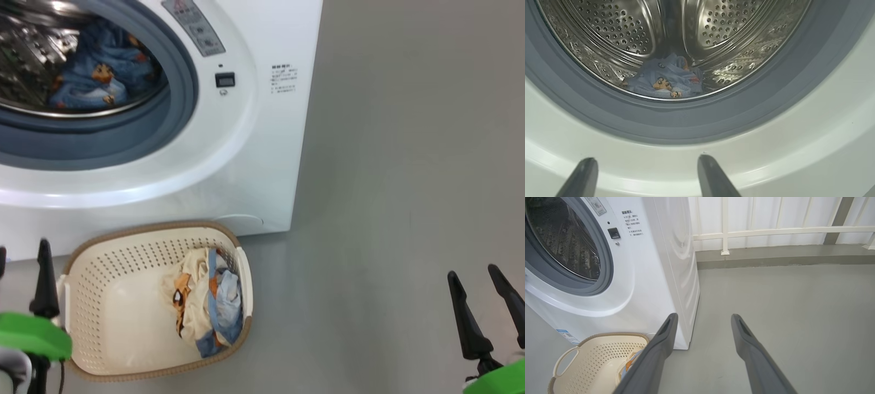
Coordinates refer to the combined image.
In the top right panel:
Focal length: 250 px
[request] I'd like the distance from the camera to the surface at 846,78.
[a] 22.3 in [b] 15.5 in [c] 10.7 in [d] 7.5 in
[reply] [c]
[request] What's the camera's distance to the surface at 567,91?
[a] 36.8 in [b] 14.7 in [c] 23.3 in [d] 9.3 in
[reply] [d]
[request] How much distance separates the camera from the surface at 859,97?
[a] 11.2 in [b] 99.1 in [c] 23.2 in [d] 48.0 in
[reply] [a]
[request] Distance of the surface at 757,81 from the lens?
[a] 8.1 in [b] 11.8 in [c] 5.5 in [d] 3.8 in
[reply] [b]
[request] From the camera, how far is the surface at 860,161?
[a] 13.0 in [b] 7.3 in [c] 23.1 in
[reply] [a]
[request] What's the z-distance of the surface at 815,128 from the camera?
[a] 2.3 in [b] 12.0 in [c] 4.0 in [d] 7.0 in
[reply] [b]
